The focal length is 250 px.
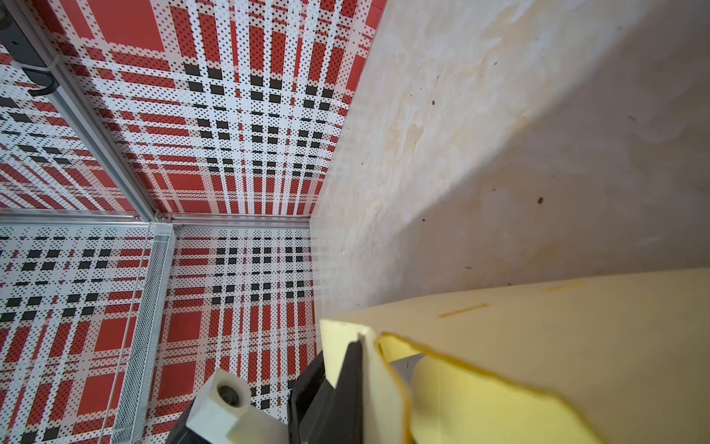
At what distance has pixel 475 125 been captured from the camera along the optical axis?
7.32 inches

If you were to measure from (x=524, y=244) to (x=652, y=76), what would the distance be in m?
0.09

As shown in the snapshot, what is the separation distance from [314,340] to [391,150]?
633mm

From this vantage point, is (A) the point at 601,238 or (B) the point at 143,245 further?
(B) the point at 143,245

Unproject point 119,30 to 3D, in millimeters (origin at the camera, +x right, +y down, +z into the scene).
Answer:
(-345, -250, 357)

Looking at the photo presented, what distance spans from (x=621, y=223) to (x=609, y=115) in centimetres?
4.6

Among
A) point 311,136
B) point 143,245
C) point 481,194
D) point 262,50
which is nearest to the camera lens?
point 481,194

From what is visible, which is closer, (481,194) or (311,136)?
(481,194)

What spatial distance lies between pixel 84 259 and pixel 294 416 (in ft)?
2.63

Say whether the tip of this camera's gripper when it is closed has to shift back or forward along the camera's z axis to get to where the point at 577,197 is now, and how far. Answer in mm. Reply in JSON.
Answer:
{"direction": "forward", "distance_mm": 30}

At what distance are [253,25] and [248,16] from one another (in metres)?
0.01

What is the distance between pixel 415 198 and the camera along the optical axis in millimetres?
258

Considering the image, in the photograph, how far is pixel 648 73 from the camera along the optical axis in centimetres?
10.2

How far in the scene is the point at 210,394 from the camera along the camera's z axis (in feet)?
0.53

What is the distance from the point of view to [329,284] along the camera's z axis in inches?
22.61

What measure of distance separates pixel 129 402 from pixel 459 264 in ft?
2.50

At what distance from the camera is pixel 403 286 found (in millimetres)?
274

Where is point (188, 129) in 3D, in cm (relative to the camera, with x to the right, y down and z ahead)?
(-35.7, -16.9, 51.7)

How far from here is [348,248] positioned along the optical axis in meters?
0.45

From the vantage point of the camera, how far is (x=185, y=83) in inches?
17.28

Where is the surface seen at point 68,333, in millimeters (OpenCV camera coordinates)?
(-681, 256, 582)

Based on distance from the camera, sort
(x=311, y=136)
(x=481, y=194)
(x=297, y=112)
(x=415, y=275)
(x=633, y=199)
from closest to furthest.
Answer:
(x=633, y=199)
(x=481, y=194)
(x=415, y=275)
(x=297, y=112)
(x=311, y=136)

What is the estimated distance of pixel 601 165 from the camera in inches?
4.55

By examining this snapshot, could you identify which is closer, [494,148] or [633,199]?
[633,199]

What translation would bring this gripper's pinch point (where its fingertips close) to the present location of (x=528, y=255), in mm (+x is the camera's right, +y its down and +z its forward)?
(100, -29, 52)

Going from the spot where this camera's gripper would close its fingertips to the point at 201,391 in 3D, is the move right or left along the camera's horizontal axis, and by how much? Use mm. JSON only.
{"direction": "left", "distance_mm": 106}

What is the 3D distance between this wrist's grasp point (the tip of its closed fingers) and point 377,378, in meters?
0.02
